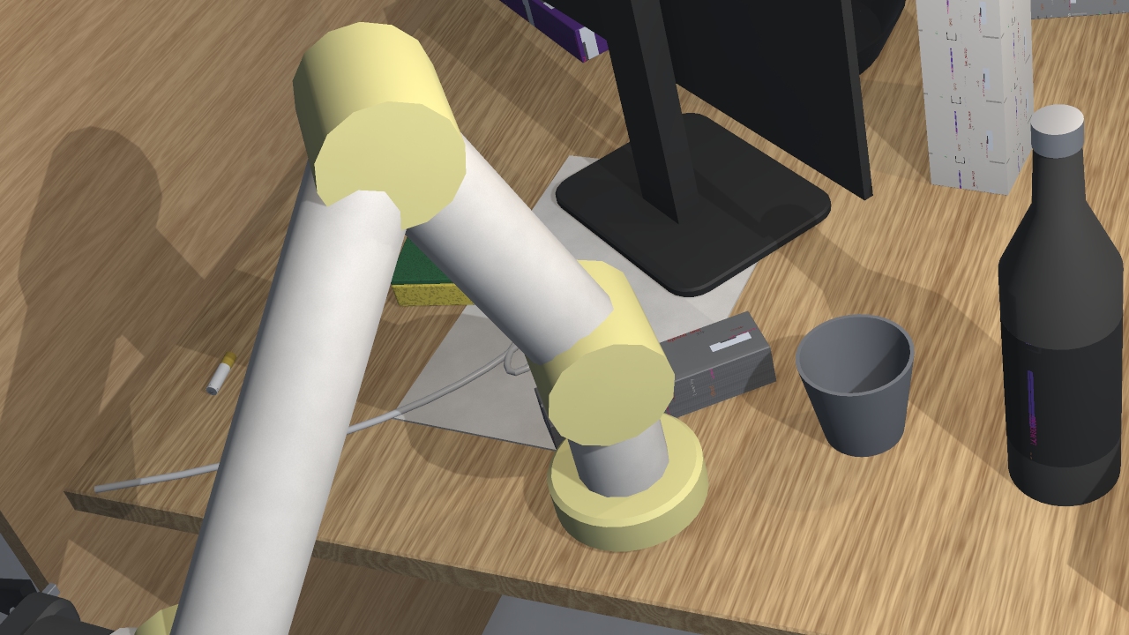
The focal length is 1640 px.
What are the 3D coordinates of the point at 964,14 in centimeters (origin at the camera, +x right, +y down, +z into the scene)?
(31.3, -23.7, 128.0)

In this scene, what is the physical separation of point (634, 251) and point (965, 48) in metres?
0.322

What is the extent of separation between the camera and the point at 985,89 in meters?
1.318

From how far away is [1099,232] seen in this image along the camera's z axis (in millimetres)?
1002

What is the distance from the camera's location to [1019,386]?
3.525 feet

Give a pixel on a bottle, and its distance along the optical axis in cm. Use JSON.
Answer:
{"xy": [1061, 328], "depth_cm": 101.8}

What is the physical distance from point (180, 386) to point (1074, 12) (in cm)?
89.7

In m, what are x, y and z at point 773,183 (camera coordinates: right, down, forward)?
(0.185, -0.119, 1.442)

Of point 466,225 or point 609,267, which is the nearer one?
point 466,225

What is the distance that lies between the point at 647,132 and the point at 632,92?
0.039 metres

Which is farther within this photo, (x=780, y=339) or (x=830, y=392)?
(x=780, y=339)

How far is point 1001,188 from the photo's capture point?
137.8cm

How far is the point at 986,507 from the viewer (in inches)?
44.92

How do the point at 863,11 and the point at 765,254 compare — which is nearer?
the point at 765,254

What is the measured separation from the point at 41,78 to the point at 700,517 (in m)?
0.681

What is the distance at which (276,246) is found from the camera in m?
1.552

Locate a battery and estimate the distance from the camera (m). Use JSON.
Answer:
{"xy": [220, 373], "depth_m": 1.414}

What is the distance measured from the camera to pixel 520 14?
1.766 meters

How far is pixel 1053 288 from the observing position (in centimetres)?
100.4
